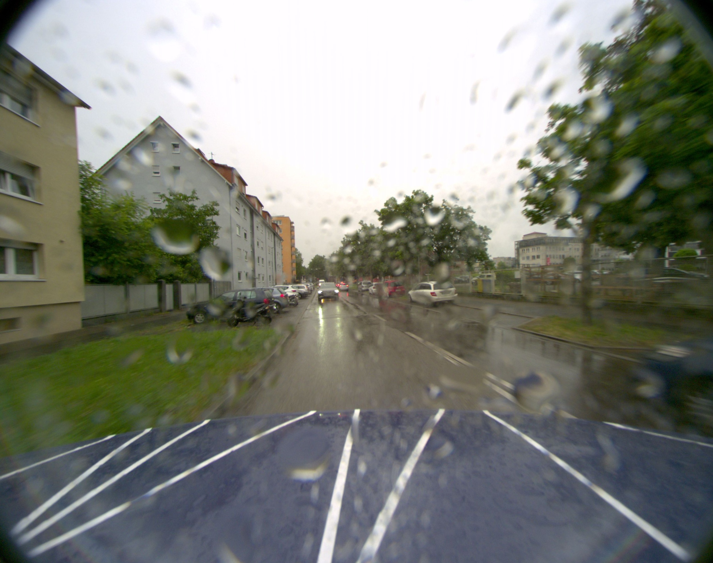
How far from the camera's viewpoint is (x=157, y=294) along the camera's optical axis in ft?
48.2

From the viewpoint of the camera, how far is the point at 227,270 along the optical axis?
1055 inches

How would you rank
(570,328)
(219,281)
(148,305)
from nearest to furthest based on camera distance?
(570,328), (148,305), (219,281)

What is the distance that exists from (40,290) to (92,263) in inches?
89.5

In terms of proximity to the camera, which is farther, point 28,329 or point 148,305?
point 148,305

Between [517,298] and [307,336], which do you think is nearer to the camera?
[307,336]

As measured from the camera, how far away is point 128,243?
39.8ft

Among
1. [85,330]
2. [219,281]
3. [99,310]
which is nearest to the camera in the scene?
[85,330]

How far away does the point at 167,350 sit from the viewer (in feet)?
19.1

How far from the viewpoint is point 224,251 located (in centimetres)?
2677

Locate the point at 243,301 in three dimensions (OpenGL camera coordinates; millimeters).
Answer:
(-4258, -644, -9289)

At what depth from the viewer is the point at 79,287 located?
32.2 feet

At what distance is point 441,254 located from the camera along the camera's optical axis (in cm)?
2882

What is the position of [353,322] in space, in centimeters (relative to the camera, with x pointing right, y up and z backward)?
(-20, -158, -1037)

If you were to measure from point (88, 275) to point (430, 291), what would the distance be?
1644cm

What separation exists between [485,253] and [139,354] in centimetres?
3356

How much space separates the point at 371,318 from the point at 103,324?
468 inches

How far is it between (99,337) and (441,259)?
2846 centimetres

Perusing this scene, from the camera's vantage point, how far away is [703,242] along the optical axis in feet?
29.9

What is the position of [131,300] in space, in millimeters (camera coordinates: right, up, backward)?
(-11565, -848, -12782)

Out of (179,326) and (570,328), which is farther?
(179,326)

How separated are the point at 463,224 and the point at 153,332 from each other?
28.0 meters

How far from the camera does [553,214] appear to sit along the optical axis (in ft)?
24.1
